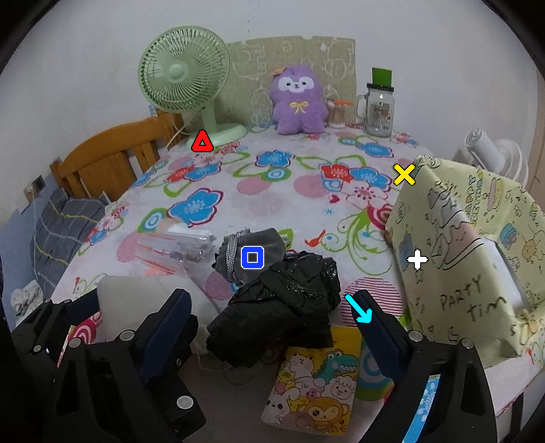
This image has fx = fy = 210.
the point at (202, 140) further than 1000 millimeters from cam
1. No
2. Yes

1

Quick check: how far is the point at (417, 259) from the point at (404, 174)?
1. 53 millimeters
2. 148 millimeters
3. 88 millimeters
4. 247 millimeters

4

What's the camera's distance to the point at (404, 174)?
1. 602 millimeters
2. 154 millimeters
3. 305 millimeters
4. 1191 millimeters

3

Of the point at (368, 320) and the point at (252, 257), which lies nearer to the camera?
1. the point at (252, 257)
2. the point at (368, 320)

2

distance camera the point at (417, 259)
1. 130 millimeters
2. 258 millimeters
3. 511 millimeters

1

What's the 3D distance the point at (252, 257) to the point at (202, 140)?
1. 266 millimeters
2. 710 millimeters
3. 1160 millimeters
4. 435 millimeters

4

